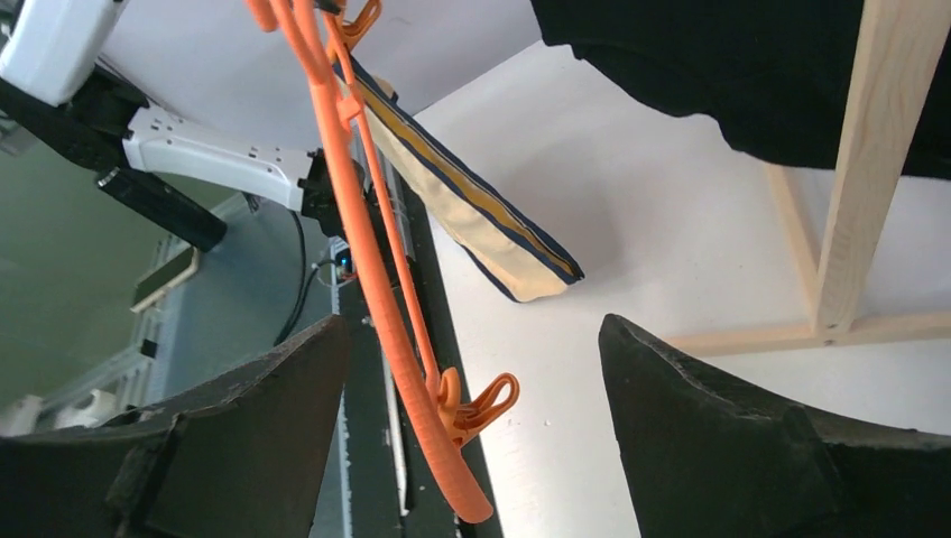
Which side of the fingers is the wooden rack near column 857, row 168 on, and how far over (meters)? Right: 0.179 meters.
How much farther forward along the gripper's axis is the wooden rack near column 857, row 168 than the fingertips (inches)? 3.8 inches.
